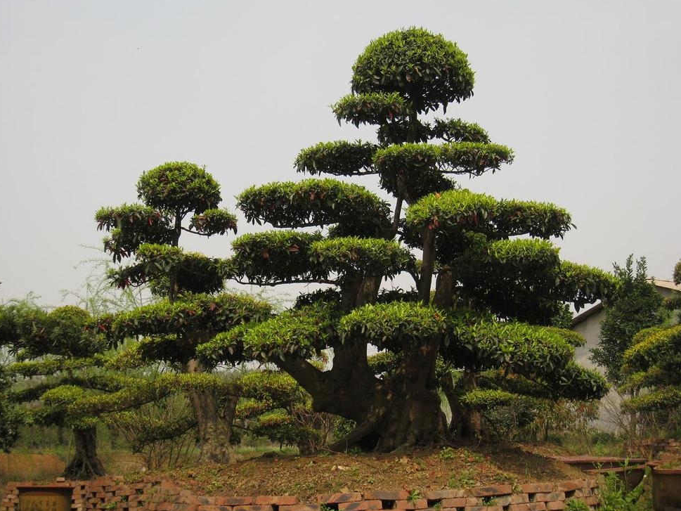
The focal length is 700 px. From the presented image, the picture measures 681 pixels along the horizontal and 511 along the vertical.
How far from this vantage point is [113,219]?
358 inches

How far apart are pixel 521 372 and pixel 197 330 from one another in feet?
14.2

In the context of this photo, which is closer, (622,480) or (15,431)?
(622,480)

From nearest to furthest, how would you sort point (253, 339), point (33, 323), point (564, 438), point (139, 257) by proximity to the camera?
point (253, 339)
point (139, 257)
point (33, 323)
point (564, 438)

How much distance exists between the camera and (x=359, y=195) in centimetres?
817

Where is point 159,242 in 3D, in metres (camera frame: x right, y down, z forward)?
(-2.49, -0.18, 9.60)

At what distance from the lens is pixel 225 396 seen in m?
11.7

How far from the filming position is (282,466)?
25.0ft

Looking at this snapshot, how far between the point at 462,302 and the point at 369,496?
127 inches

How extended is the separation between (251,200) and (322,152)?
3.83 feet

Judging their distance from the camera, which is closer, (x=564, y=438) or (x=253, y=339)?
(x=253, y=339)

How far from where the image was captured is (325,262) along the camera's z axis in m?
7.64

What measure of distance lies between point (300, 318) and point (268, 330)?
0.52m

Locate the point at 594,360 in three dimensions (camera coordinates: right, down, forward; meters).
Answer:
(7.48, 3.10, 20.52)

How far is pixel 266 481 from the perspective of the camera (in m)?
7.16

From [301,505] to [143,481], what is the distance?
2545mm

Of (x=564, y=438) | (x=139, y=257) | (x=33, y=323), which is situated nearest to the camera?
(x=139, y=257)

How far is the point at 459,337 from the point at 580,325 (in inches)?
725

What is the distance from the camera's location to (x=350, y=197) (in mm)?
8116

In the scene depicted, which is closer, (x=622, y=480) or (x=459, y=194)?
(x=459, y=194)

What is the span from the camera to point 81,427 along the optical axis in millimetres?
12568

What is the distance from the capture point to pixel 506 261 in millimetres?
7440

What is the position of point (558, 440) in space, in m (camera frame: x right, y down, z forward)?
(5.94, 5.03, 19.00)
